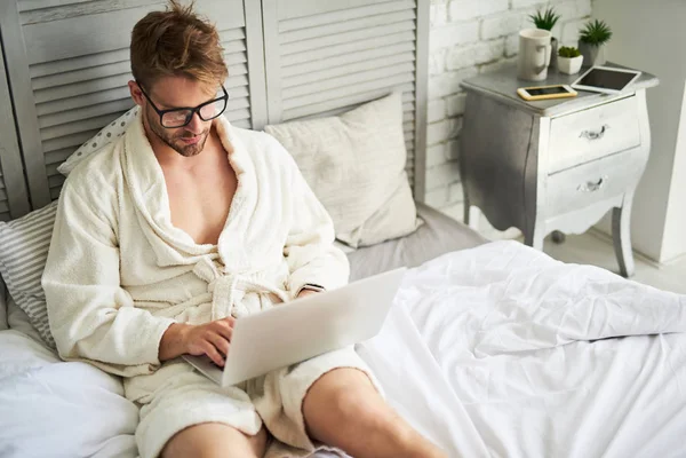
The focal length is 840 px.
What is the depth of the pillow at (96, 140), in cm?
193.0
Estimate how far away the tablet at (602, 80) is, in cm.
245.3
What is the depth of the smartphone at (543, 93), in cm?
235.4
